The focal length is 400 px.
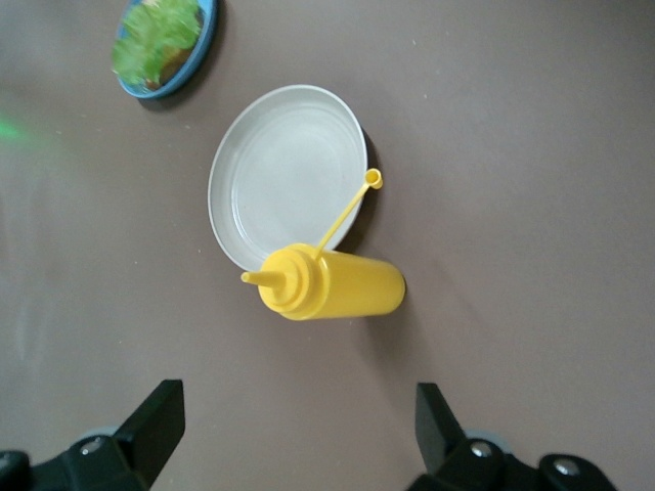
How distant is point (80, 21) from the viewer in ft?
2.325

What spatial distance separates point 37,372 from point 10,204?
341mm

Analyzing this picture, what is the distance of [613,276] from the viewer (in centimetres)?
27.5

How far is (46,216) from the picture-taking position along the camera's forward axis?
0.677 m

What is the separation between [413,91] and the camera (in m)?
0.369

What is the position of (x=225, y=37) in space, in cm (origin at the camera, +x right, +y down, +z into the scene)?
(-13.5, -27.2, 51.0)

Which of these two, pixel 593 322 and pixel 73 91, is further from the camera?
pixel 73 91

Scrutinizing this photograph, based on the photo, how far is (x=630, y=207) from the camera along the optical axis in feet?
0.904

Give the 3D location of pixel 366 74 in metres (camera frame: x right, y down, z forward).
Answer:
(0.037, -0.174, 0.396)

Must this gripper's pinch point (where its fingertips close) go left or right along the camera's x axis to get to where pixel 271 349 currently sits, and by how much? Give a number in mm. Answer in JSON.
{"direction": "left", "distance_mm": 50}

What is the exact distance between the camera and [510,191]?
31.6 cm

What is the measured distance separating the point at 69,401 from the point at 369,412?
48.3 cm

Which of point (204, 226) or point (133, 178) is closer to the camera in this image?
point (204, 226)

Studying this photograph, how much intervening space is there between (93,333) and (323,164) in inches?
16.90

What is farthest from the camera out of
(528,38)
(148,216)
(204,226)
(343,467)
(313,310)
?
(148,216)

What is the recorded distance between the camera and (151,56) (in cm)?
52.5

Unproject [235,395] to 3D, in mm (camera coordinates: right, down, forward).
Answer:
(-102, 160, 426)

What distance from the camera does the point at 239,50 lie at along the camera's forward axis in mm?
493

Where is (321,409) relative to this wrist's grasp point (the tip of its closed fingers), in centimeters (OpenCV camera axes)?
(0.3, 9.4, 20.9)

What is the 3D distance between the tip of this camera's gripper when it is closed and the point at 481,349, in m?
0.196

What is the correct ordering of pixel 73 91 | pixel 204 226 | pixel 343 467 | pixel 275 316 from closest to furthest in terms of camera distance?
pixel 343 467 < pixel 275 316 < pixel 204 226 < pixel 73 91

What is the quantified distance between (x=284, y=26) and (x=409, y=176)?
0.254m

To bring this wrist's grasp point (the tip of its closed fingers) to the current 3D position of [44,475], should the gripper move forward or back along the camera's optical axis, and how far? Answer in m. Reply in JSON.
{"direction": "back", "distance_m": 0.063}

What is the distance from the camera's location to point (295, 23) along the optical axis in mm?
453

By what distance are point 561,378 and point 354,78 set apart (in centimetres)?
32.6

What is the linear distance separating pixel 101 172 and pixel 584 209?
637 mm

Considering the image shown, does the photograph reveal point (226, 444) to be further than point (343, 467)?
Yes
